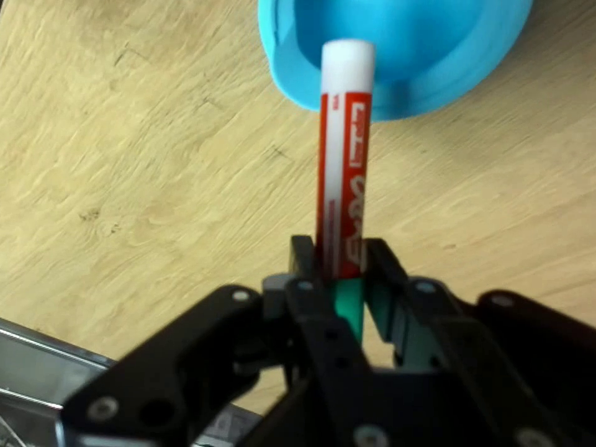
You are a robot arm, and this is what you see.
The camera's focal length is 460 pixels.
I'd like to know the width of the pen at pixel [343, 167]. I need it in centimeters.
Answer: 1.6 centimeters
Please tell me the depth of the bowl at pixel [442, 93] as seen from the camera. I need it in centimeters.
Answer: 18.7 centimeters
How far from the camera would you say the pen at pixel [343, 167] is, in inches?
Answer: 6.0 inches
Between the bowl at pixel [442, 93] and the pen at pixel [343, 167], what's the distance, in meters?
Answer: 0.069 meters
